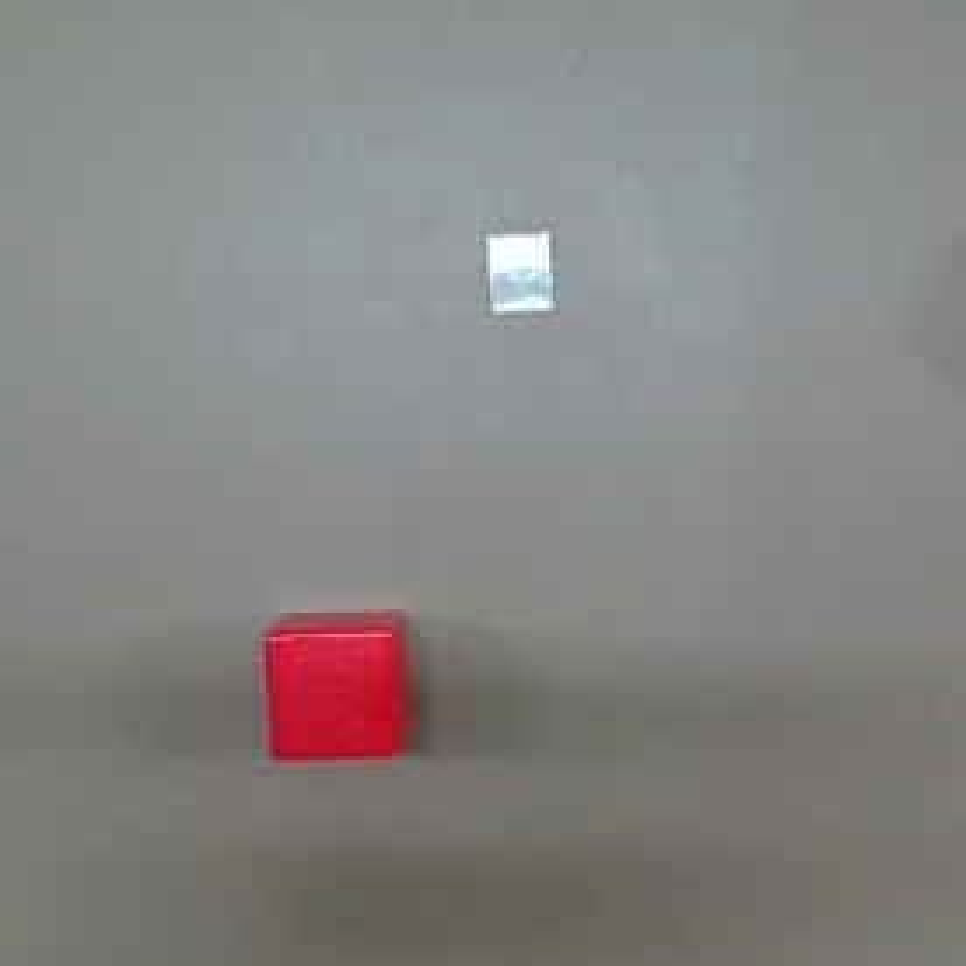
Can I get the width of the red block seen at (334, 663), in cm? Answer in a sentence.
In reality, the red block seen at (334, 663) is 5.1 centimeters wide.
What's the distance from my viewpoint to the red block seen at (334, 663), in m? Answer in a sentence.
The depth of the red block seen at (334, 663) is 0.504 meters.
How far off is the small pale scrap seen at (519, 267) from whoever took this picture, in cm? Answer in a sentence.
The camera is separated from the small pale scrap seen at (519, 267) by 53.1 centimeters.
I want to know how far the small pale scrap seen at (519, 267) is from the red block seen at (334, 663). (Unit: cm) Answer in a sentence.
The distance of the small pale scrap seen at (519, 267) from the red block seen at (334, 663) is about 17.0 centimeters.
